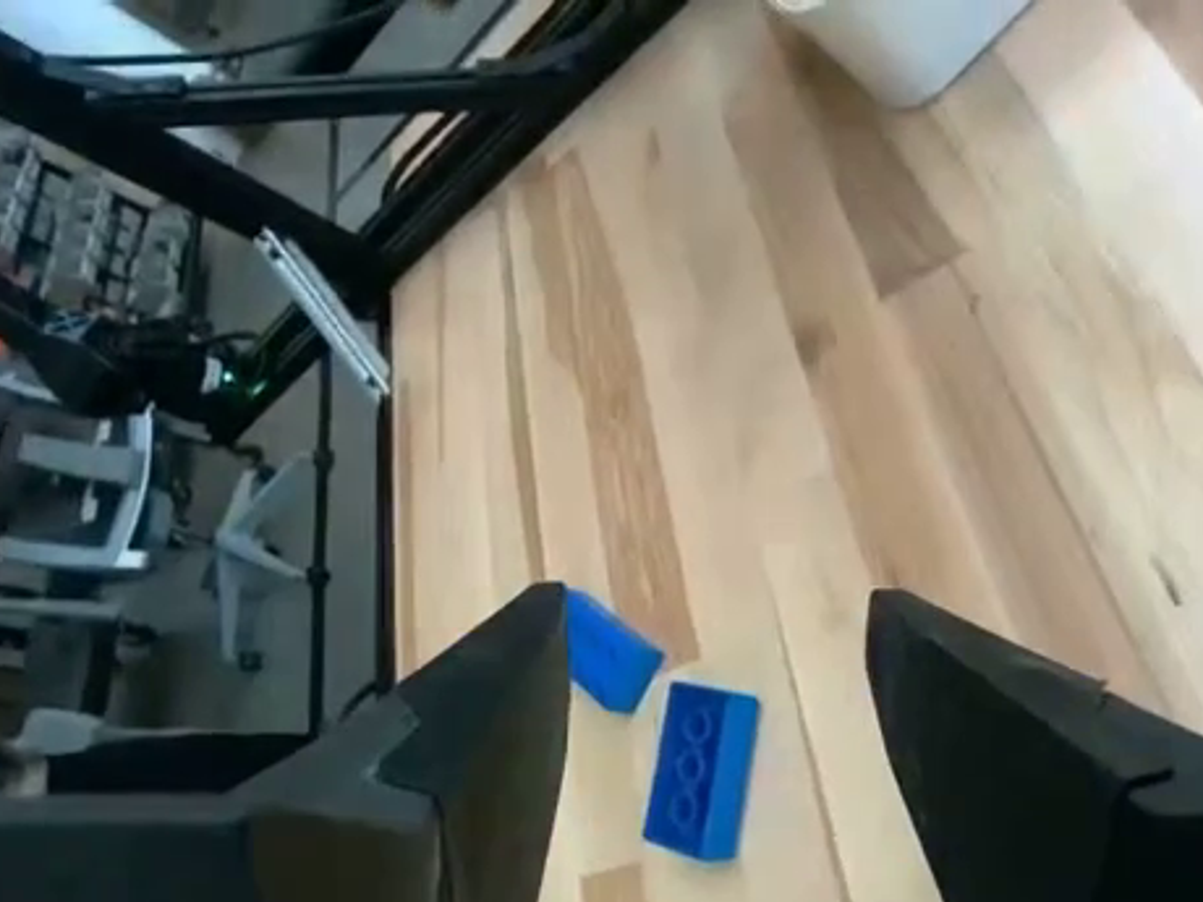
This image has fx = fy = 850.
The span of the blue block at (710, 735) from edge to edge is 3.7cm.
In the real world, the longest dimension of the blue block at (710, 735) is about 6.4cm.
